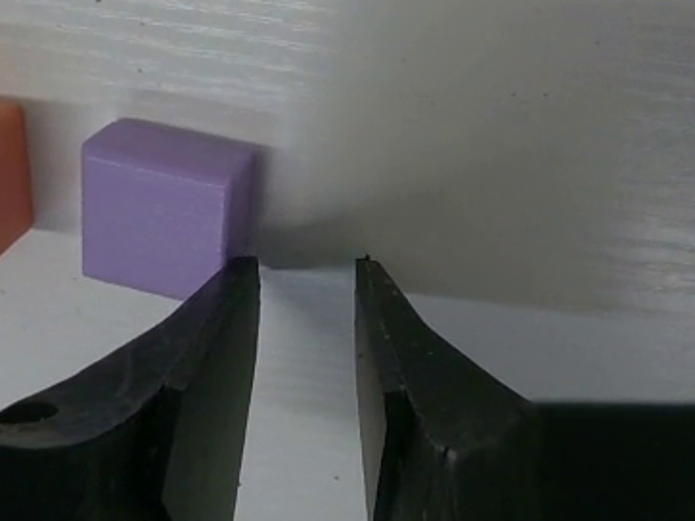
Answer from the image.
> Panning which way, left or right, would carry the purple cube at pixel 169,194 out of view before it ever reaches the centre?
Right
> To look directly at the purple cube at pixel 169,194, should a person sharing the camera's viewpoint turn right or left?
Left
